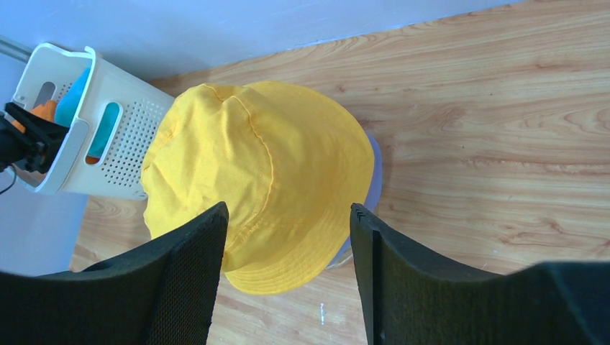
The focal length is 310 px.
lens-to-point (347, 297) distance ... 39 cm
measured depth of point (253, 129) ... 23 cm
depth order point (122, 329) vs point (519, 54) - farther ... Point (519, 54)
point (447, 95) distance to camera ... 39 cm
